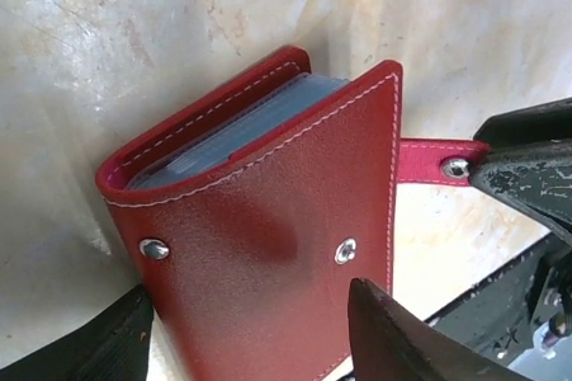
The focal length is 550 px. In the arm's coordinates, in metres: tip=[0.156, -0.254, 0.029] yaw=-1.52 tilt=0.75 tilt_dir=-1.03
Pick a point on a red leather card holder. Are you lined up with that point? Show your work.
Red leather card holder: pixel (272, 227)
Spot straight below the gripper: (252, 292)
Offset right in the image ≈ 0.004 m
Offset up in the image ≈ 0.020 m
Image right, in the arm's axes = (cos(yaw), sin(yaw)) = (cos(-1.52), sin(-1.52)) = (0.051, -0.999)
Image up, in the arm's axes = (-sin(yaw), cos(yaw)) = (0.999, 0.051)
Move = offset right * image right + offset up * image up = 0.004 * (0.051, -0.999) + 0.020 * (0.999, 0.051) = (0.020, -0.003) m
Target = tip + move = (0.156, -0.254) + (0.020, -0.003) = (0.176, -0.257) m
Distance to move = sqrt(0.020^2 + (-0.003)^2) = 0.02022 m
Lined up (within 0.02 m)? 0.02022 >= 0.02, so no
